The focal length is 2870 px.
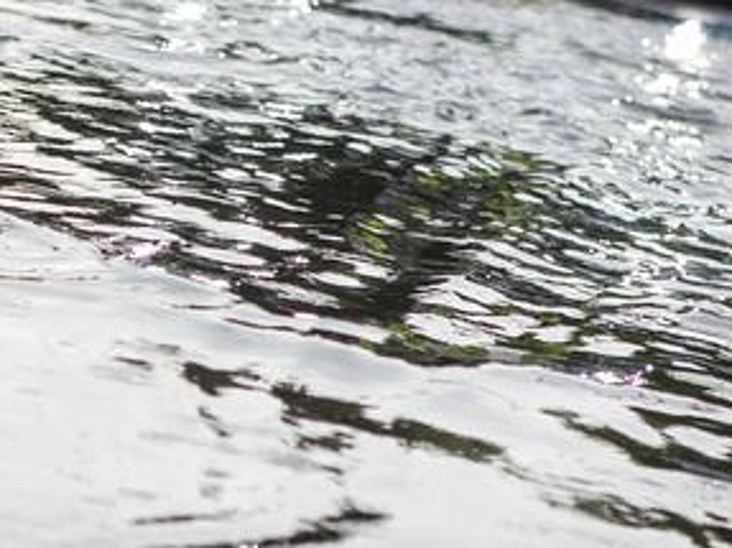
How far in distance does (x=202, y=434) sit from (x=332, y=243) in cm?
205

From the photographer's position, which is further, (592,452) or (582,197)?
(582,197)

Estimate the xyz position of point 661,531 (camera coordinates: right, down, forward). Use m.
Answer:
(0.44, 0.38, 4.35)

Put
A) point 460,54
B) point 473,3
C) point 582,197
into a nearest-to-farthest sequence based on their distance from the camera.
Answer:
point 582,197 < point 460,54 < point 473,3

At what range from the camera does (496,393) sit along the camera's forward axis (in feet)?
16.7

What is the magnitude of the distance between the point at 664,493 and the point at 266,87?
5044 millimetres

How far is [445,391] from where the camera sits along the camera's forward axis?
16.5ft

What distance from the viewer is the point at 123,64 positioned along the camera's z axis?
31.0 feet

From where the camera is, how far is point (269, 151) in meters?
7.82

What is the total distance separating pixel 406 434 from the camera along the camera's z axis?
468 cm

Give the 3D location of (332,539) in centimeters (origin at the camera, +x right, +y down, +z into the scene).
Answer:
(-5, 37, 397)

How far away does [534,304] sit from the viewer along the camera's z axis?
609 centimetres

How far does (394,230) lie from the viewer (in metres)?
6.76

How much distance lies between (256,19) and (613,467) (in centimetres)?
767

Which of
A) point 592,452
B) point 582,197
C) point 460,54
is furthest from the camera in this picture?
point 460,54

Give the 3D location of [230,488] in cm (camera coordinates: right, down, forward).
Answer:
(-19, 31, 413)

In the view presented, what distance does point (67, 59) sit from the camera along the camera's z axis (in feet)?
30.4

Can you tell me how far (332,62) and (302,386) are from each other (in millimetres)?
6067

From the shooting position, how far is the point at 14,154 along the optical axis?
22.7 feet

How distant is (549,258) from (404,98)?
10.8 feet

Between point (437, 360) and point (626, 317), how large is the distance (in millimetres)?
924

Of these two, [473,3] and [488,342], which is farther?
[473,3]

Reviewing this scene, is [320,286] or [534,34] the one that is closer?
[320,286]
